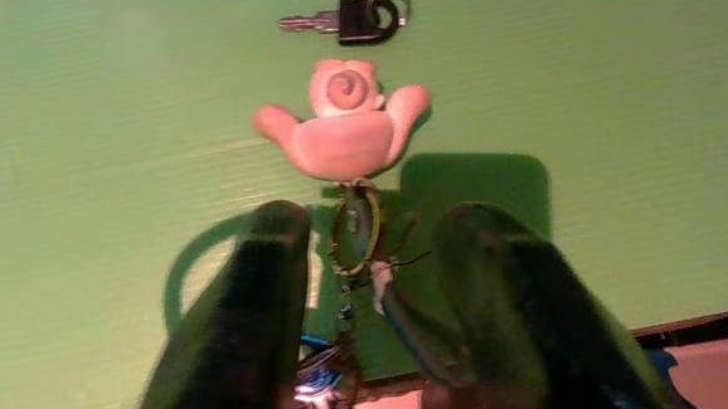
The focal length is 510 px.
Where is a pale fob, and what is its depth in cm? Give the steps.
Pixel: (359, 130)
Endpoints: (304, 174), (370, 62)
Apparent size = √((370 − 304)² + (174 − 62)²) = 130 px
Real size ≈ 4.2 cm
Depth = focal length × real size ÷ apparent size = 510 × 4.2 ÷ 130 = 16.5 cm
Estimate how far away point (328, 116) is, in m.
0.16
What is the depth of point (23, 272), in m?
0.15
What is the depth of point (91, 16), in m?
0.18
